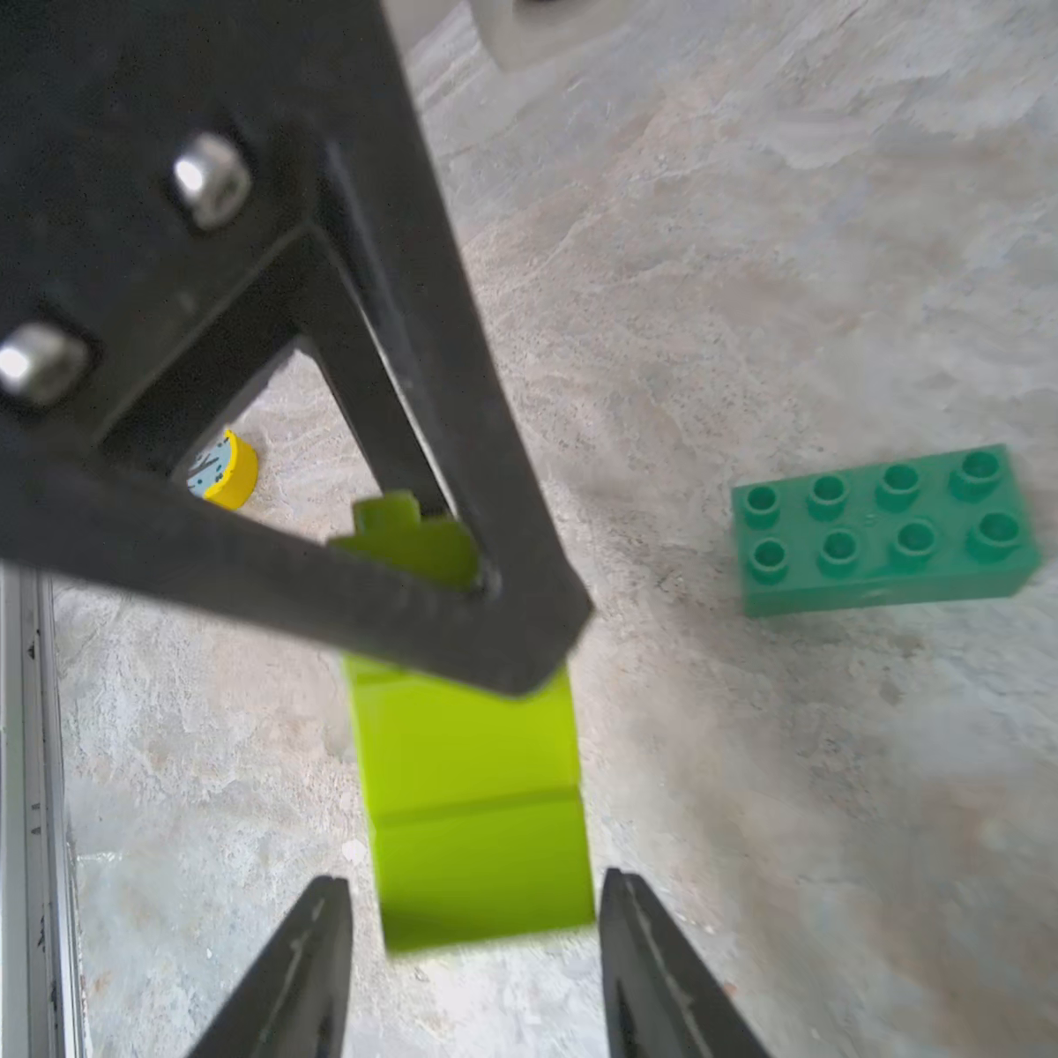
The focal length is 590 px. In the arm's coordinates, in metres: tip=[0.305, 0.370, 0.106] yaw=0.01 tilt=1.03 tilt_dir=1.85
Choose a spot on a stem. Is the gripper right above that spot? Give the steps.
Stem: pixel (477, 778)
Where the gripper would land: (475, 898)
Error right in the picture ≈ 0.008 m
Error up in the picture ≈ 0.014 m
Picture right, in the arm's axes = (cos(yaw), sin(yaw)) = (cos(0.01), sin(0.01)) = (1.000, 0.010)
Picture up, in the arm's axes = (-sin(yaw), cos(yaw)) = (-0.010, 1.000)
Move = error right * picture right + error up * picture up = 0.008 * (1.000, 0.010) + 0.014 * (-0.010, 1.000) = (0.008, 0.014) m
Goal = tip + move = (0.305, 0.370) + (0.008, 0.014) = (0.313, 0.384) m
Length of the move = sqrt(0.008^2 + 0.014^2) = 0.016 m
Lined up (within 0.02 m)? 0.016 < 0.02, so yes
